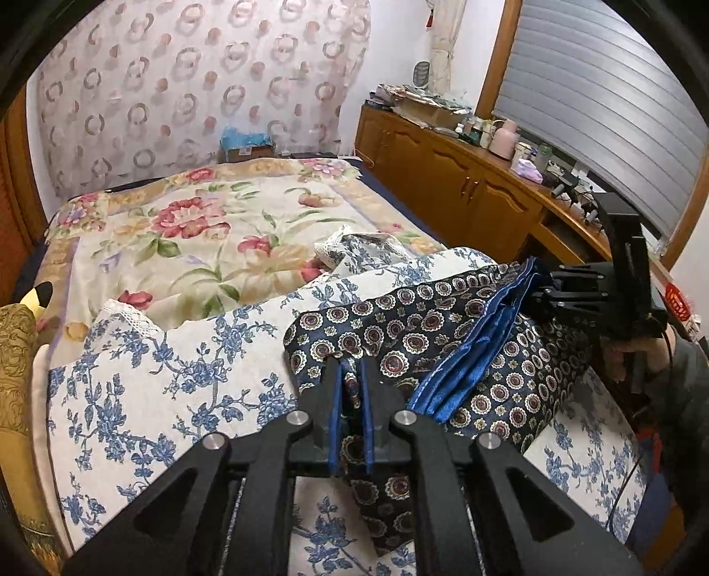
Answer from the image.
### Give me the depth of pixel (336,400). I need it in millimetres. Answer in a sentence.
Measured from the camera, pixel (336,400) is 88 millimetres away.

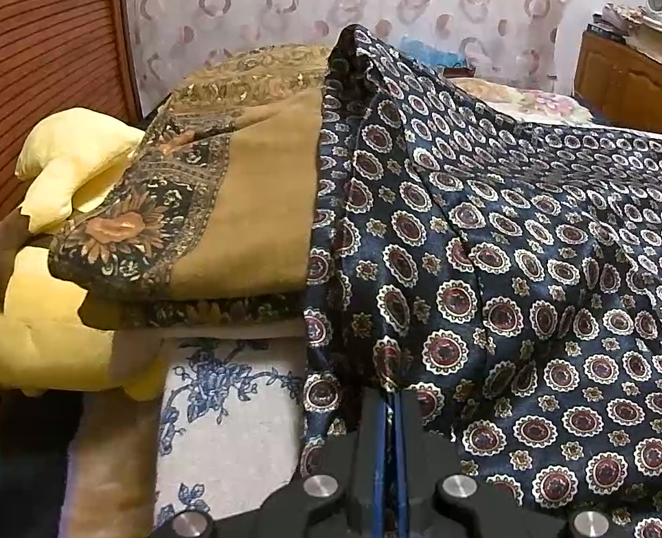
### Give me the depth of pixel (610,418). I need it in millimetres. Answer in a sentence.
Measured from the camera, pixel (610,418) is 128 millimetres away.

